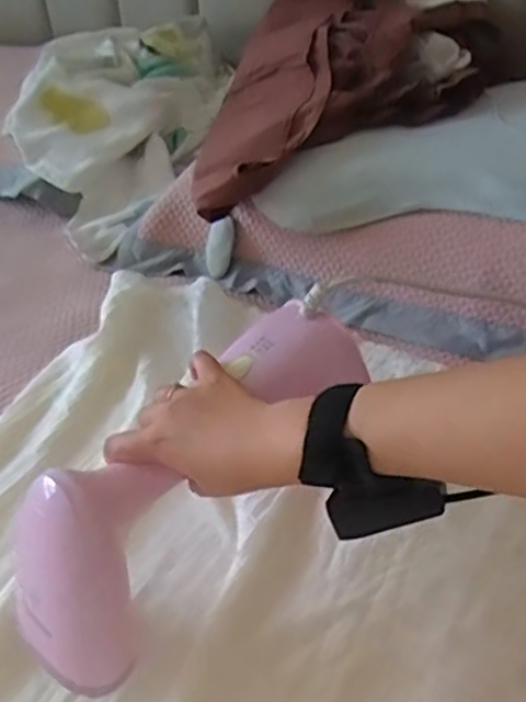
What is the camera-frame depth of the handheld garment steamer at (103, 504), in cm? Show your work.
Edges: (304, 303), (28, 643)
Physical size parallel to the image plane ≈ 30.0 cm
Size in pixels = √((304 - 28)² + (643 - 303)²) = 438 px
Focal length ≈ 690 px
Depth = focal length × physical size / size in pixels = 690 × 30.0 / 438 = 47.3 cm
